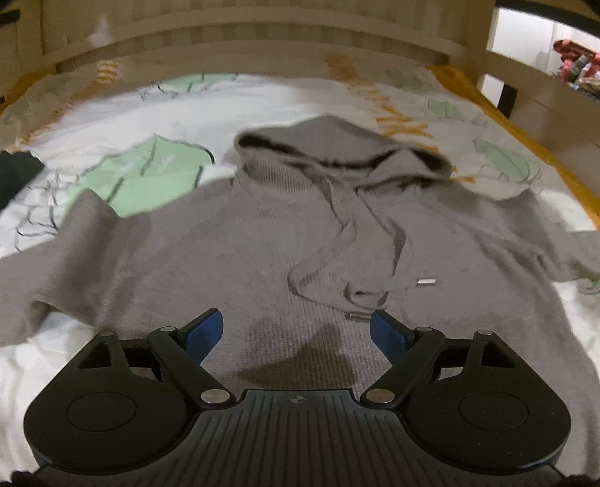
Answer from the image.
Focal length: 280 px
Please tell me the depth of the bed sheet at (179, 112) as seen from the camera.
16.9 in
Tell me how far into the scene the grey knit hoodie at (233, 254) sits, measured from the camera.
8.3 in
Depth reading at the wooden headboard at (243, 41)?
29.4 in
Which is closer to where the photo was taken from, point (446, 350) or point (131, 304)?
Point (446, 350)
